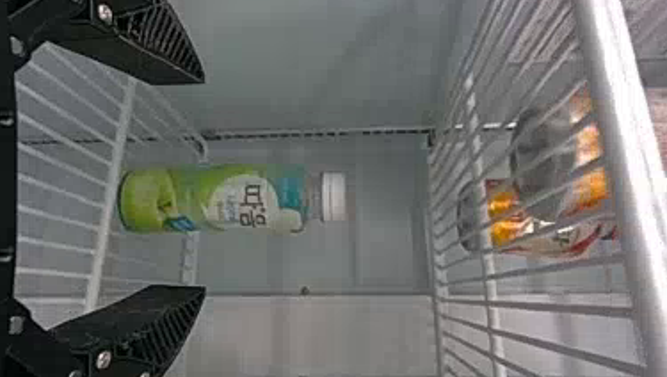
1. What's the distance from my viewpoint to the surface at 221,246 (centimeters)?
~47.4 centimeters
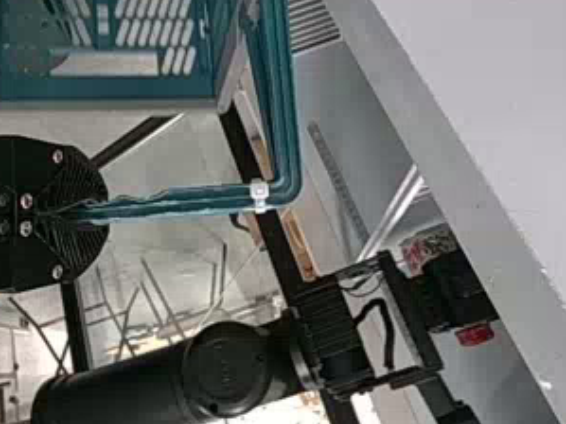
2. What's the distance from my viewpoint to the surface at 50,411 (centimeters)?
~34.1 centimeters
